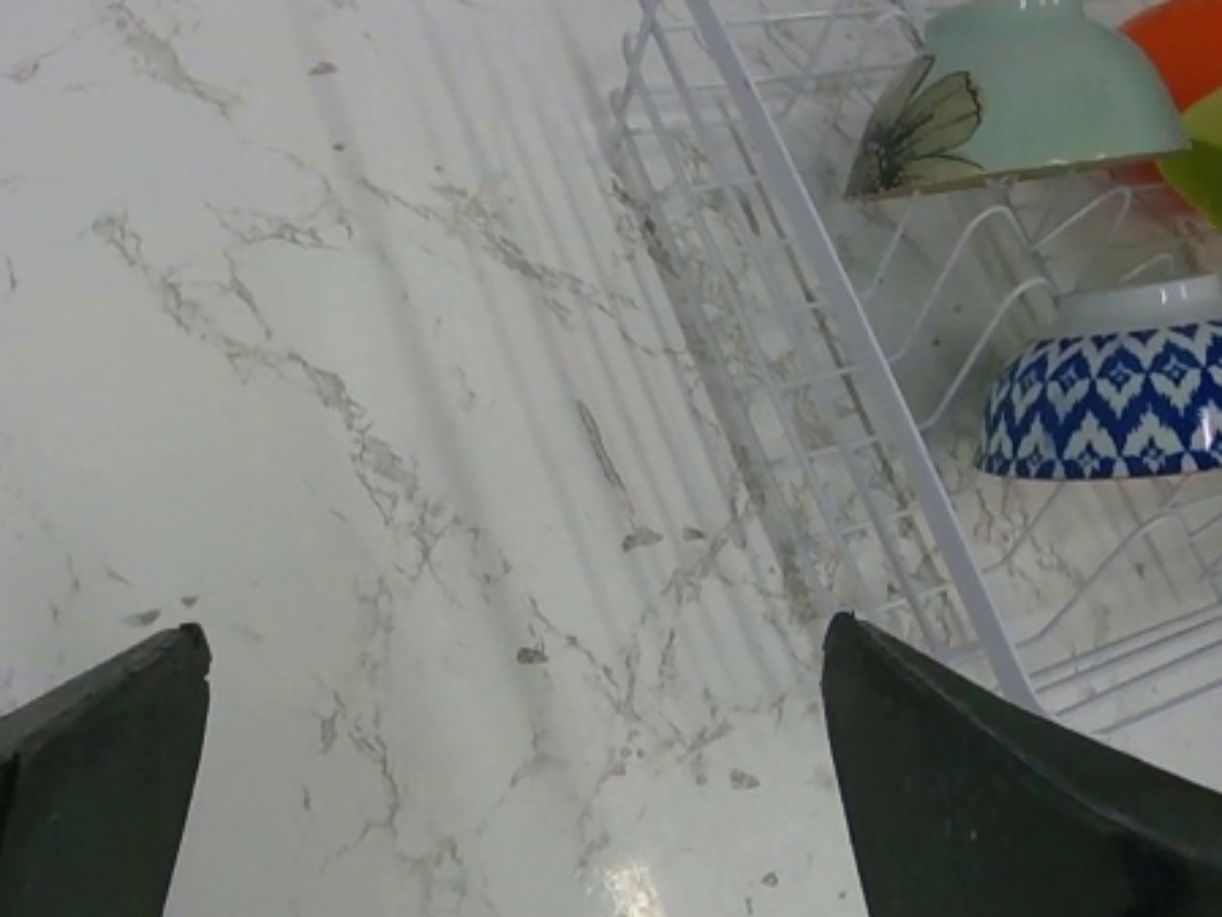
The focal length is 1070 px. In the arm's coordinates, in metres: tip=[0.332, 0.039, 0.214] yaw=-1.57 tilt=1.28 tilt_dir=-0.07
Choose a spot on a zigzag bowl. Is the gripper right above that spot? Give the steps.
Zigzag bowl: at (1163, 395)
Spot straight below the gripper: (378, 818)
Error right in the picture ≈ 0.223 m
Error up in the picture ≈ 0.116 m
Picture right, in the arm's axes = (cos(yaw), sin(yaw)) = (cos(-1.57), sin(-1.57)) = (0.001, -1.000)
Picture up, in the arm's axes = (-sin(yaw), cos(yaw)) = (1.000, 0.001)
Move = error right × picture right + error up × picture up = 0.223 × (0.001, -1.000) + 0.116 × (1.000, 0.001) = (0.116, -0.223) m
New position = tip + move = (0.332, 0.039) + (0.116, -0.223) = (0.448, -0.184) m
Length of the move = √(0.116² + (-0.223)²) = 0.251 m
Lined up (within 0.02 m)? 0.251 ≥ 0.02, so no
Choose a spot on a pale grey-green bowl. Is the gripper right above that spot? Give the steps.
Pale grey-green bowl: at (1027, 88)
Spot straight below the gripper: (378, 818)
Error right in the picture ≈ 0.197 m
Error up in the picture ≈ 0.229 m
Picture right, in the arm's axes = (cos(yaw), sin(yaw)) = (cos(-1.57), sin(-1.57)) = (0.001, -1.000)
Picture up, in the arm's axes = (-sin(yaw), cos(yaw)) = (1.000, 0.001)
Move = error right × picture right + error up × picture up = 0.197 × (0.001, -1.000) + 0.229 × (1.000, 0.001) = (0.229, -0.197) m
New position = tip + move = (0.332, 0.039) + (0.229, -0.197) = (0.561, -0.158) m
Length of the move = √(0.229² + (-0.197)²) = 0.302 m
Lined up (within 0.02 m)? 0.302 ≥ 0.02, so no
